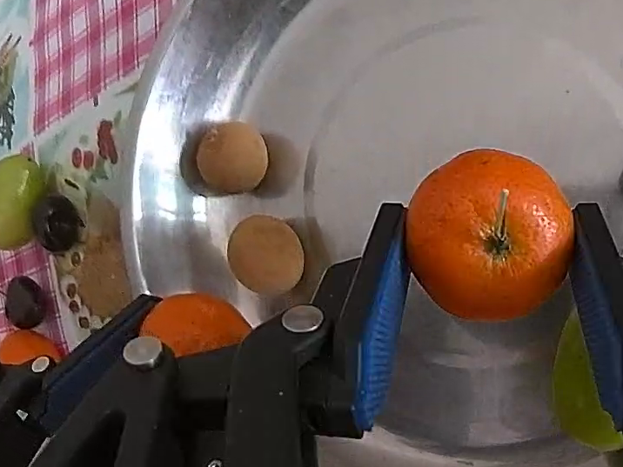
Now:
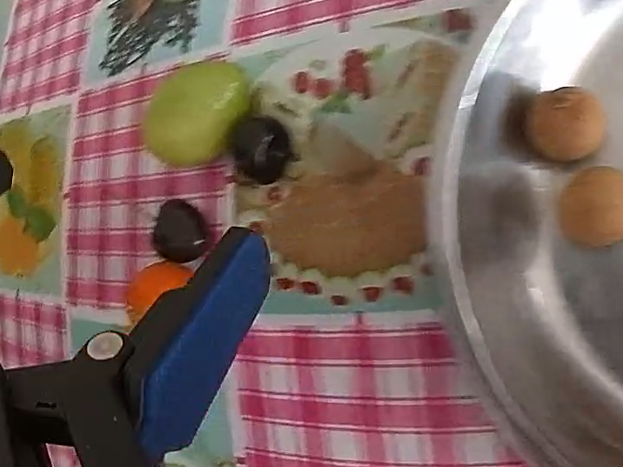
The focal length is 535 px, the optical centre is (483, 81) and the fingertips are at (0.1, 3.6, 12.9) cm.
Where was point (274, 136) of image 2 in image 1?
[54, 211]
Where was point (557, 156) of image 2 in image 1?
[224, 192]
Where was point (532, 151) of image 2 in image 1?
[210, 190]
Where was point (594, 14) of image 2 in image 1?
[250, 40]
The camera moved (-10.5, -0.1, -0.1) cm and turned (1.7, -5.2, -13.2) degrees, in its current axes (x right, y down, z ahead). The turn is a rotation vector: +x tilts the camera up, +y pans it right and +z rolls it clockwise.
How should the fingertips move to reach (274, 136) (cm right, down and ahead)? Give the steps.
In image 1: (54, 211)
Lens distortion: too large to triangulate
Estimated depth ≈ 19.8 cm
Right of the camera ≈ -8.2 cm
Down from the camera ≈ 2.1 cm
From the fingertips = (right, down, depth) - fingertips = (-8.2, 2.1, 19.8) - (0.1, 3.6, 12.9) = (-8.3, -1.5, 6.9) cm
If I closed now, would that point be between the fingertips? no
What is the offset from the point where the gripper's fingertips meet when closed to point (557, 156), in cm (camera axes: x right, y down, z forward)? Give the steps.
In image 1: (224, 192)
Lens distortion: too large to triangulate
Estimated depth ≈ 17.7 cm
Right of the camera = (x - centre x) · depth / focal length = (557 - 483) · 17.7 / 535 = 2.4 cm
Down from the camera = (y - centre y) · depth / focal length = (156 - 81) · 17.7 / 535 = 2.5 cm
From the fingertips = (right, down, depth) - fingertips = (2.4, 2.5, 17.7) - (0.1, 3.6, 12.9) = (2.3, -1.1, 4.8) cm
If I closed now, would that point be between the fingertips? no
